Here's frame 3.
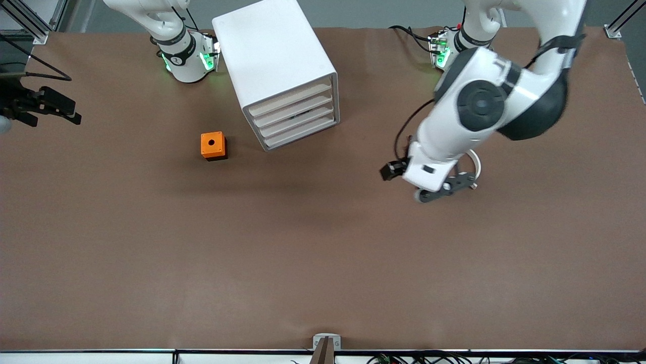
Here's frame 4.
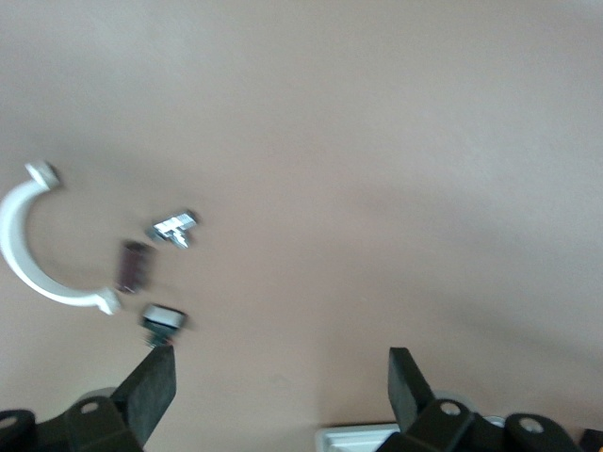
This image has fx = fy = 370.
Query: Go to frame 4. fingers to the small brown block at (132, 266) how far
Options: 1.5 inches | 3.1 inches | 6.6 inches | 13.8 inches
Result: 13.8 inches
